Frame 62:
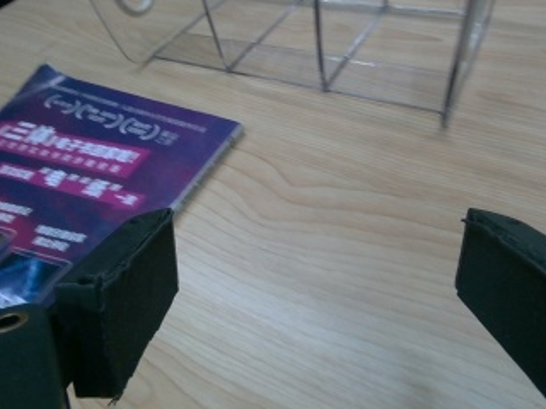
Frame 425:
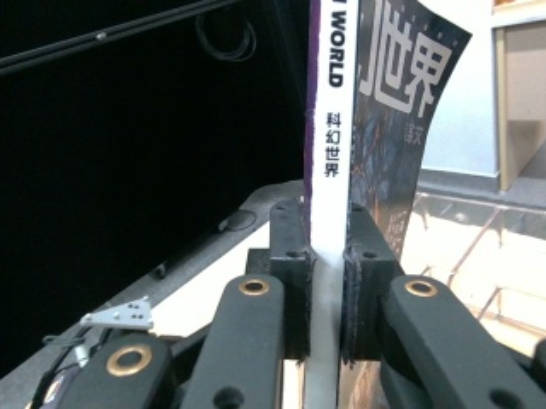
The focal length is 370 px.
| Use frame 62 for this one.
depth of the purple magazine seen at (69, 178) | 22.3 cm |
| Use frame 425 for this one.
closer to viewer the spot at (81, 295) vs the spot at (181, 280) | The spot at (81, 295) |
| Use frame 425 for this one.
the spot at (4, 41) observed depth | 108.1 cm |
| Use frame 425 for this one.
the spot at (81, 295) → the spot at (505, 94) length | 179.3 cm |
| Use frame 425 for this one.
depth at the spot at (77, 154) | 130.8 cm |
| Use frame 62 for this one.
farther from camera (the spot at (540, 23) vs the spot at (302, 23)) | The spot at (302, 23) |
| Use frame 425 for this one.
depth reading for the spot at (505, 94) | 135.7 cm |
